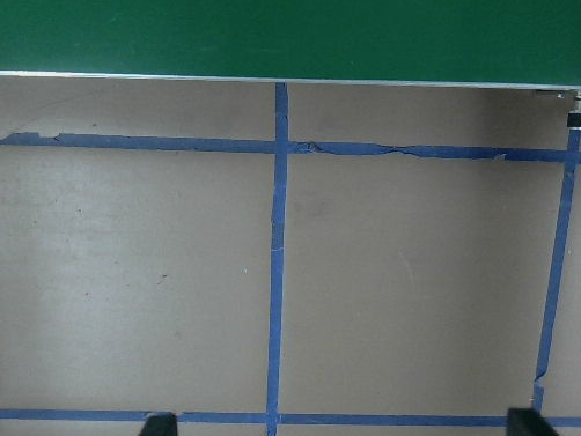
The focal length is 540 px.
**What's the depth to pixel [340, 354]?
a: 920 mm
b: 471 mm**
b: 471 mm

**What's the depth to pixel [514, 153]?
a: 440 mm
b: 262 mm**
a: 440 mm

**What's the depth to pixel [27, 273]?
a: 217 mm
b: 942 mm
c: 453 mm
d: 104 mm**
c: 453 mm

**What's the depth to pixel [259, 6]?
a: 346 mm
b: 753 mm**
a: 346 mm

